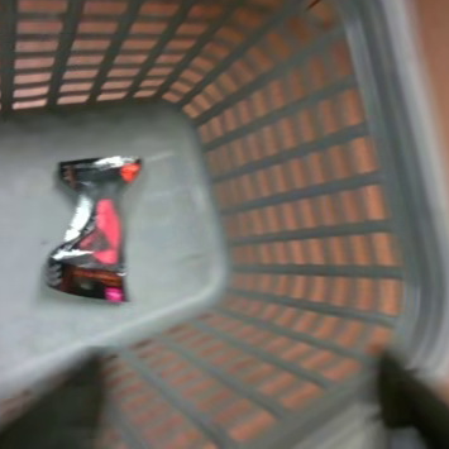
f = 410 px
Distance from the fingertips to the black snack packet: thirty-two centimetres.
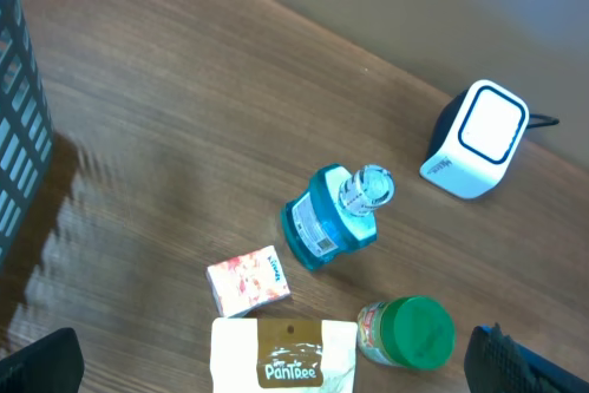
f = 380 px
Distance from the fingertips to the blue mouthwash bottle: twenty-three centimetres.
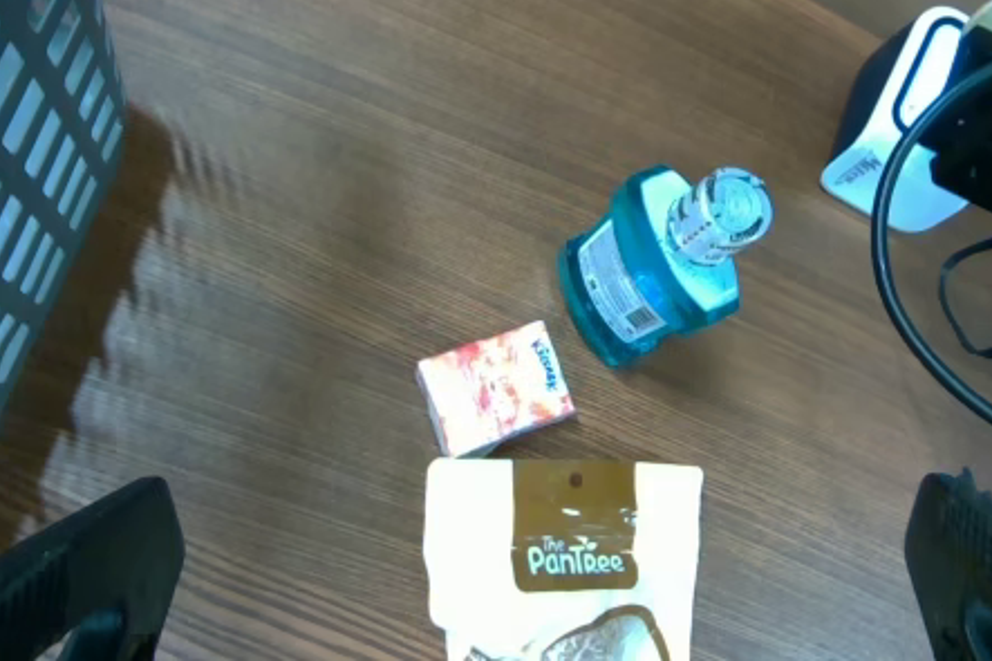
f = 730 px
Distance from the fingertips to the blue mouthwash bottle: twenty-three centimetres.
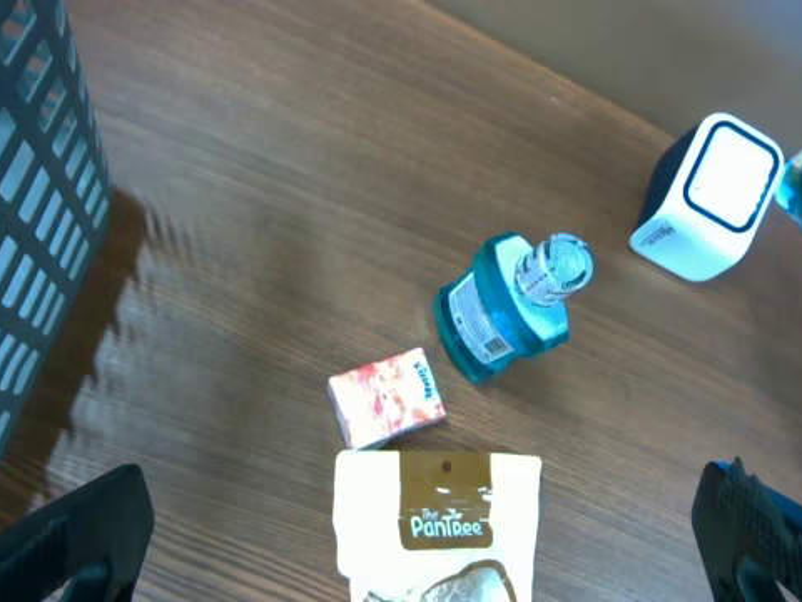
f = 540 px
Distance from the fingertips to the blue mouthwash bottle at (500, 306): twenty-three centimetres.
